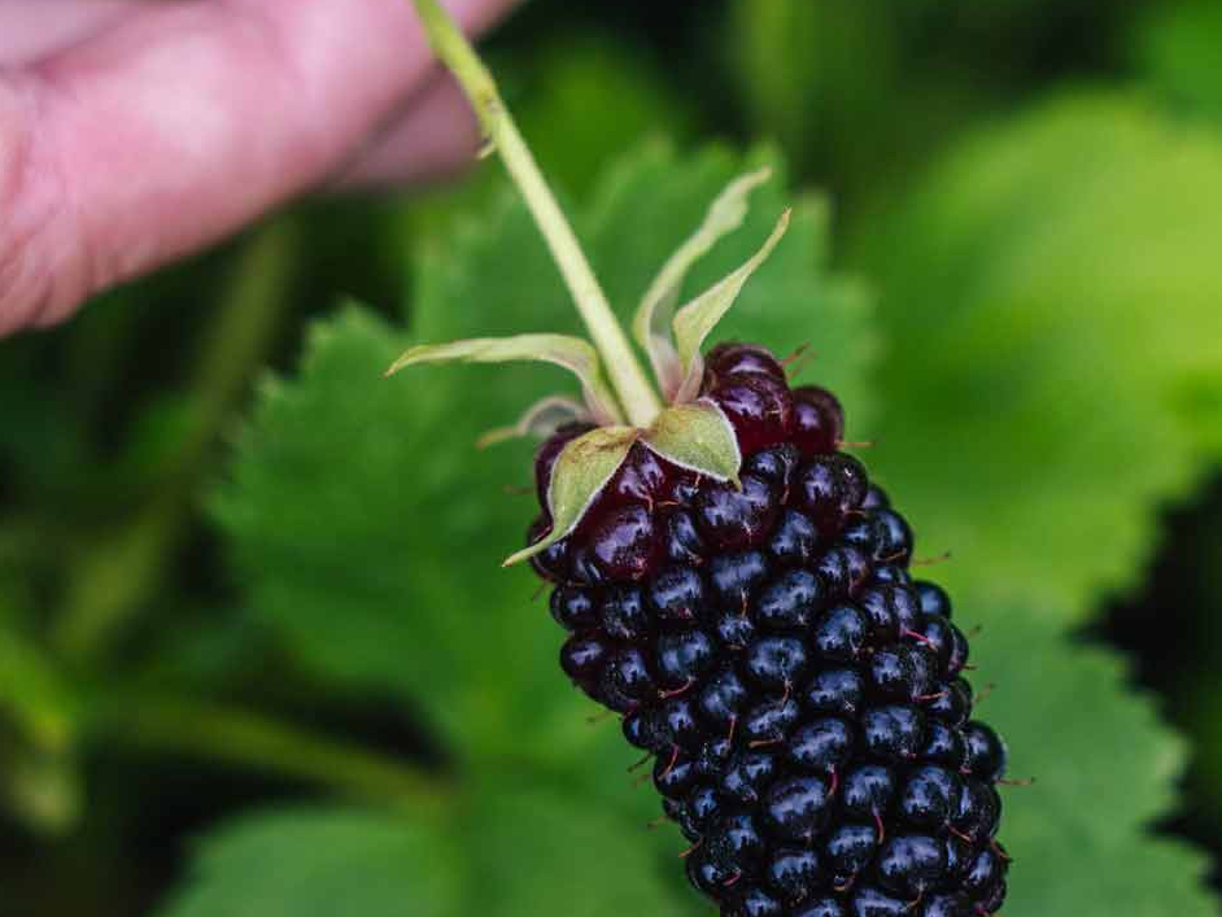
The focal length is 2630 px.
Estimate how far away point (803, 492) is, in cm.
14.6
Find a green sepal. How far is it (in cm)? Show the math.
Pixel: (520, 354)
Edges: (388, 365), (599, 367)
Size in pixels = √((599 − 388)² + (367 − 365)²) = 211 px
Actual size ≈ 1.2 cm
Depth = focal length × actual size ÷ size in pixels = 2630 × 1.2 ÷ 211 = 15.0 cm
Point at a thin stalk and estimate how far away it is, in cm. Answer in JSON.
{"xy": [529, 186], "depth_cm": 15.3}
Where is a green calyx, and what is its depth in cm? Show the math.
Pixel: (667, 362)
Edges: (507, 562), (791, 218)
Size in pixels = √((791 − 507)² + (562 − 218)²) = 446 px
Actual size ≈ 2.6 cm
Depth = focal length × actual size ÷ size in pixels = 2630 × 2.6 ÷ 446 = 15.3 cm
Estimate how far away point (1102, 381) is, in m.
0.226
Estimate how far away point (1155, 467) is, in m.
0.220
